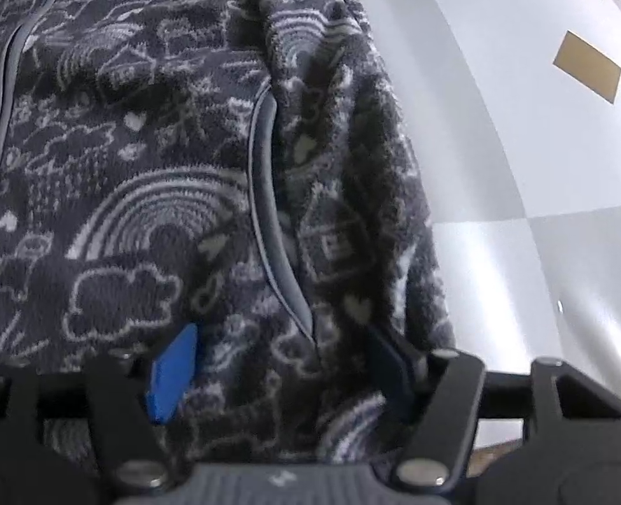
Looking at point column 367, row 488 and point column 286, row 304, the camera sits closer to point column 367, row 488.
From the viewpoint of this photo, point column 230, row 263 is 16.8 cm away.
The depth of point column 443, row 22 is 24.1 cm.
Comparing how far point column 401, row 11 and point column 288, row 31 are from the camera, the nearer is point column 288, row 31.
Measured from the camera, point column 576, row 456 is 5.7 cm away.
